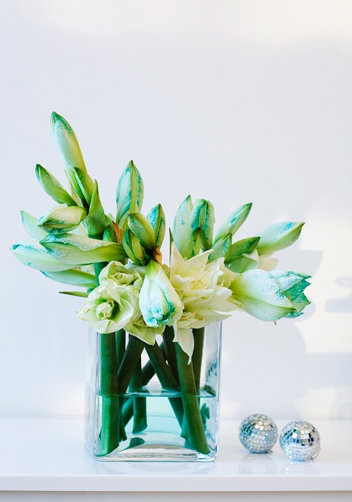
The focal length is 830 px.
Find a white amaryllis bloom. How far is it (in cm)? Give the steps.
Position in the image: (199, 295)
Edge pixels: (189, 360), (201, 253)
Span in pixels = sqrt((201 - 189)^2 + (360 - 253)^2) = 108 px
Physical span ≈ 12.0 cm
Depth = focal length * physical span / span in pixels = 830 * 12.0 / 108 = 92.2 cm
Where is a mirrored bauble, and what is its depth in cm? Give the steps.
Position in the image: (300, 441)
Edge pixels: (283, 428), (317, 453)
Span in pixels = sqrt((317 - 283)^2 + (453 - 428)^2) = 42 px
Physical span ≈ 5.2 cm
Depth = focal length * physical span / span in pixels = 830 * 5.2 / 42 = 102.8 cm
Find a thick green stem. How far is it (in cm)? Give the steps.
Position in the image: (109, 395)
Edge pixels: (109, 334), (109, 452)
Span in pixels = 452 - 334 = 118 px
Physical span ≈ 13.8 cm
Depth = focal length * physical span / span in pixels = 830 * 13.8 / 118 = 97.1 cm
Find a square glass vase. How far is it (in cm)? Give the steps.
Position in the image: (152, 398)
Edge pixels: (85, 409), (218, 387)
Span in pixels = sqrt((218 - 85)^2 + (409 - 387)^2) = 135 px
Physical span ≈ 15.9 cm
Depth = focal length * physical span / span in pixels = 830 * 15.9 / 135 = 97.8 cm
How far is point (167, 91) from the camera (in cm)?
127.3
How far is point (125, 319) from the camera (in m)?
0.882
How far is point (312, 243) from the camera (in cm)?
128.0
